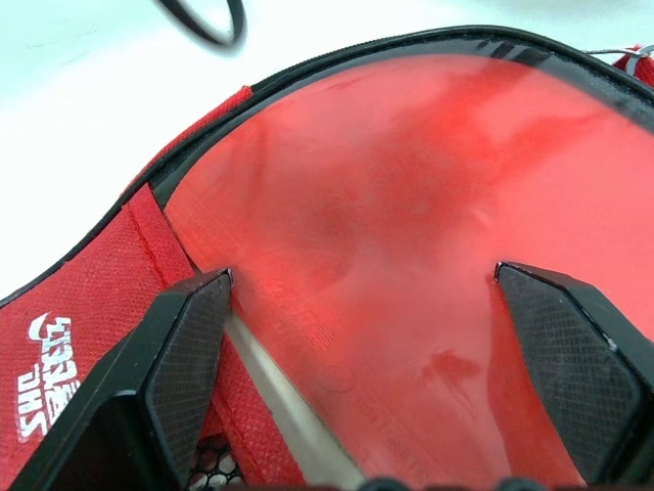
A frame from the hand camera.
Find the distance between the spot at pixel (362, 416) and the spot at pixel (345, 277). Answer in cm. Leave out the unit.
3.5
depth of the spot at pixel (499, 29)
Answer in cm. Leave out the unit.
14.2
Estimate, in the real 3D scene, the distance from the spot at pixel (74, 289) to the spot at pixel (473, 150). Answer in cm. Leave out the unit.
12.5
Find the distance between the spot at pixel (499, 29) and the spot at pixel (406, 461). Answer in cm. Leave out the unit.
14.5
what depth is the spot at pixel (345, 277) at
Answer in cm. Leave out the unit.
10.9
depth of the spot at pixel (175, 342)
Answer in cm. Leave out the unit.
6.9
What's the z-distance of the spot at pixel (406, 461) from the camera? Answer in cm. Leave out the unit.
8.6
